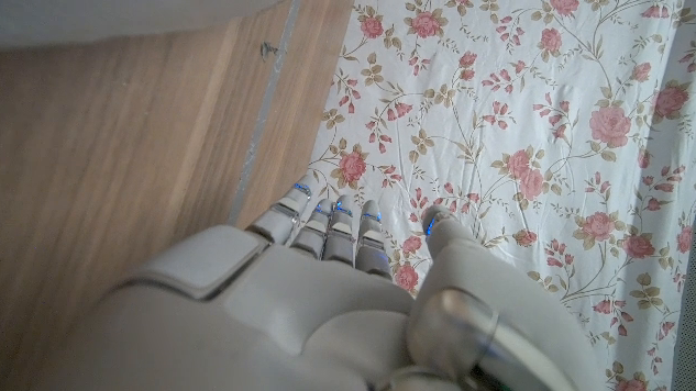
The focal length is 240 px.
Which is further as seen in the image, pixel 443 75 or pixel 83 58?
pixel 443 75

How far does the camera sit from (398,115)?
1.742 ft

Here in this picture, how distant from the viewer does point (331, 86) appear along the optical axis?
0.54 metres

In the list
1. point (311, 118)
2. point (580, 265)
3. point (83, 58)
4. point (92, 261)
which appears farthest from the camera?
point (580, 265)

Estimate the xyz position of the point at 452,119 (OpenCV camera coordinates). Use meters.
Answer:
(0.227, -0.152, 0.531)

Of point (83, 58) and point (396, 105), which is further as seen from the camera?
point (396, 105)

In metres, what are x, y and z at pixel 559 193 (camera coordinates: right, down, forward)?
(0.455, -0.003, 0.517)

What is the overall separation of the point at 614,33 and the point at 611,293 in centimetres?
52.4

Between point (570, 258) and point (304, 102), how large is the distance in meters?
0.61

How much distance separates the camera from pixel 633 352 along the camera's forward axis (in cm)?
49.2

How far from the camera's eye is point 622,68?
528 millimetres

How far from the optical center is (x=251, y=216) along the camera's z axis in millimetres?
280

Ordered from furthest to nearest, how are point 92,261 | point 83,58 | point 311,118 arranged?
point 311,118 > point 92,261 > point 83,58

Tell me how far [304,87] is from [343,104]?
0.633 feet

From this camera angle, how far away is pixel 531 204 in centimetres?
51.7

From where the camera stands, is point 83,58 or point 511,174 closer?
point 83,58

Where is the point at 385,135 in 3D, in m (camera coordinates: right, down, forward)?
(0.081, -0.118, 0.528)

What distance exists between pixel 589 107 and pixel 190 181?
747 millimetres

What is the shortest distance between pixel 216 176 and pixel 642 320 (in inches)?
32.60

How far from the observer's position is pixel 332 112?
0.53 meters

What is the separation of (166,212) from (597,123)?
764mm

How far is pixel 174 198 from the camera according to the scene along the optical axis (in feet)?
0.50

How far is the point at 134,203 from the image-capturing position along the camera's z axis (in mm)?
126
